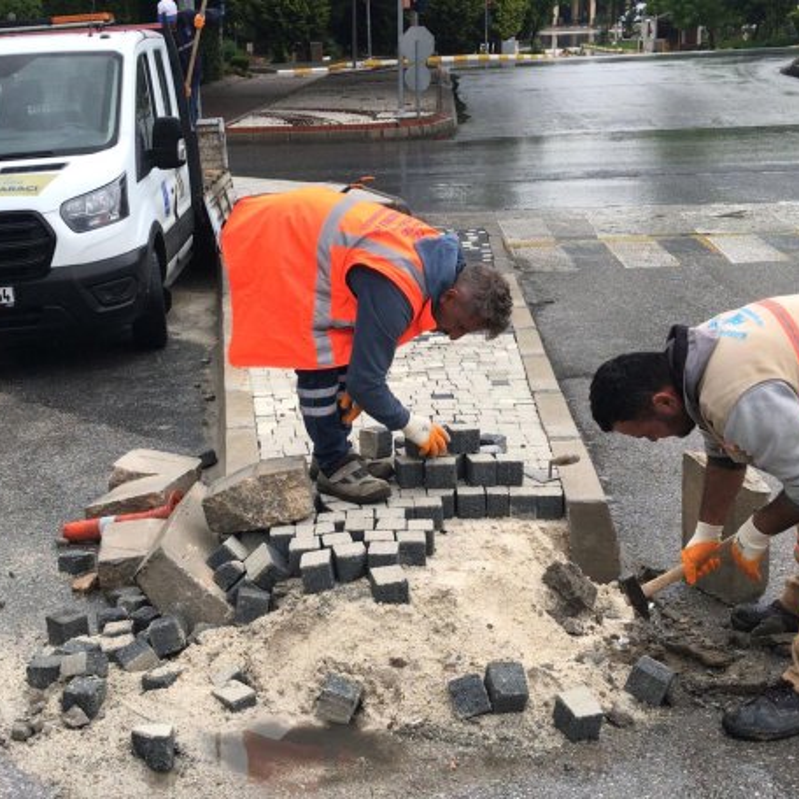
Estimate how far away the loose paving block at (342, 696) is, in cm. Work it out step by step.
Edges: (339, 673), (339, 725)
Physical size ≈ 17.9 cm
Size in pixels = 725 - 673 = 52 px
Focal length ≈ 1170 px
Distance = focal length · physical size / size in pixels = 1170 · 17.9 / 52 = 402.8 cm
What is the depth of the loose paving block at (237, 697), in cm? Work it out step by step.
Edges: (212, 694), (257, 694)
Physical size ≈ 15.7 cm
Size in pixels = 257 - 212 = 45 px
Distance = focal length · physical size / size in pixels = 1170 · 15.7 / 45 = 408.2 cm
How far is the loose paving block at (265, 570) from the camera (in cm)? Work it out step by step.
Edges: (246, 582), (277, 551)
Physical size ≈ 17.7 cm
Size in pixels = √((277 - 246)² + (582 - 551)²) = 44 px
Distance = focal length · physical size / size in pixels = 1170 · 17.7 / 44 = 470.7 cm
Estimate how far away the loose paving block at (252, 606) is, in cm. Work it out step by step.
Edges: (248, 584), (248, 623)
Physical size ≈ 15.4 cm
Size in pixels = 623 - 584 = 39 px
Distance = focal length · physical size / size in pixels = 1170 · 15.4 / 39 = 462.0 cm
